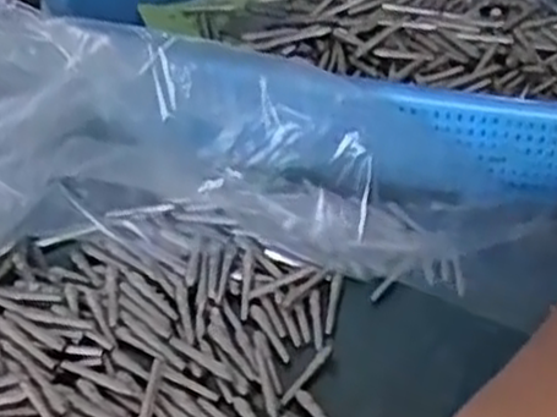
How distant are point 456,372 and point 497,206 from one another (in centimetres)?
8.6

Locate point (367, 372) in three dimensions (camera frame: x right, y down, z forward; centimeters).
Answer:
(3.4, 6.2, 36.0)

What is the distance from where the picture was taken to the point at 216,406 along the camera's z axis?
353mm

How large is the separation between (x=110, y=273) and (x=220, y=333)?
5.7 cm

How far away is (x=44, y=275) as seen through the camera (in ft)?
1.297

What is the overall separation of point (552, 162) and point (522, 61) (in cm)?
9.2

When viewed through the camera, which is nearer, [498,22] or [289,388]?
[289,388]

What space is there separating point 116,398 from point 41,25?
13.7cm

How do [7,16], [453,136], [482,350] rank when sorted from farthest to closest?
[453,136]
[482,350]
[7,16]

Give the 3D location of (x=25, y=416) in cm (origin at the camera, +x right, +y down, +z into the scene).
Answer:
(-8.6, 7.1, 34.4)

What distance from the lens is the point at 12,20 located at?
30.1cm

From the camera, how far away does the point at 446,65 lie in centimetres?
45.6

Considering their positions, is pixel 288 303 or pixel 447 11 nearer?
pixel 288 303

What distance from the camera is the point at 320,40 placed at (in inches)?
19.27

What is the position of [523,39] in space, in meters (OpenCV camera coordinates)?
(0.126, -0.087, 0.471)

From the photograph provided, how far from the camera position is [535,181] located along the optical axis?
393 millimetres

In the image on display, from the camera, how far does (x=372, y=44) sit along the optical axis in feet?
1.543

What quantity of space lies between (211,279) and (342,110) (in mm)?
86

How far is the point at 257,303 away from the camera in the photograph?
0.385 meters

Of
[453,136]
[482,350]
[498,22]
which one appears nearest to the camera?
[482,350]

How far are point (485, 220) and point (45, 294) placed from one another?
0.594ft

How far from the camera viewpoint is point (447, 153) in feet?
1.298
